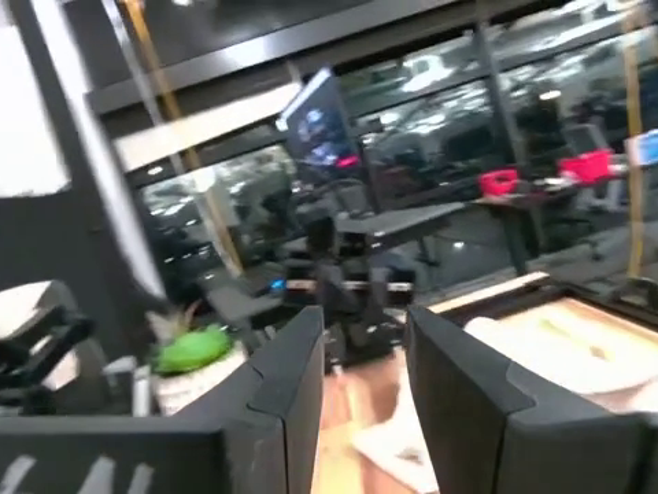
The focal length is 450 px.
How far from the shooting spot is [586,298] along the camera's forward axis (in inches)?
28.59

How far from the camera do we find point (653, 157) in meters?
2.397

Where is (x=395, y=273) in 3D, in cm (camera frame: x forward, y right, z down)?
(62.8, 9.3, 3.8)

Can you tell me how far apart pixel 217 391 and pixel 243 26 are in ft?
13.175

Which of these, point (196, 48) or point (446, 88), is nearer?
point (196, 48)

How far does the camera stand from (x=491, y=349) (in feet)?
0.258

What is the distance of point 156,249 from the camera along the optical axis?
152.55 inches

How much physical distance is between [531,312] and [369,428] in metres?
0.386

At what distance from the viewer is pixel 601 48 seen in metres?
3.850

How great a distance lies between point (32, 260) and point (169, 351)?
2954mm

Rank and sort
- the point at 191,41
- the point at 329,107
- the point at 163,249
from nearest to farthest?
the point at 329,107
the point at 191,41
the point at 163,249

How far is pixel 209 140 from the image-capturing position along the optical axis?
3.785 metres

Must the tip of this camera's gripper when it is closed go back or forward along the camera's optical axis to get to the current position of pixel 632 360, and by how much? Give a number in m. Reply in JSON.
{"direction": "forward", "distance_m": 0.419}

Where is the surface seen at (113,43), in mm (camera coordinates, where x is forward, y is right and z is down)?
(3558, -1736, -1636)

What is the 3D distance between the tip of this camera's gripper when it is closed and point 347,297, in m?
0.475

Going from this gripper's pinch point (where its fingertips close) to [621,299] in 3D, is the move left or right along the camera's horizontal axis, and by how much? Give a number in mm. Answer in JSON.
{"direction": "right", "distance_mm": 424}

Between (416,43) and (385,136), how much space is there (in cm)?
82.1

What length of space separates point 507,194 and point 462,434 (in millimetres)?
2913

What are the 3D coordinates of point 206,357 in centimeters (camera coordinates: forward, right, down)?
(59.9, -16.5, 14.9)

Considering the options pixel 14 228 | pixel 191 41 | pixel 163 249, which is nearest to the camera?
pixel 14 228

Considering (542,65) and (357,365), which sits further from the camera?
(542,65)

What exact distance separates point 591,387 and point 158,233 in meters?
3.860

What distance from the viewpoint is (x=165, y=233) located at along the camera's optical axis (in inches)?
152.05

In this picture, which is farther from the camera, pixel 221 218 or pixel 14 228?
pixel 221 218

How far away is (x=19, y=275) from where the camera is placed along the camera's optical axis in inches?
113.13

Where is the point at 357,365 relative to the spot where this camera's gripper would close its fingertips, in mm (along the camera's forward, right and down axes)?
(658, 38, 185)

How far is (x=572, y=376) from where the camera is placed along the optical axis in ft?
1.399
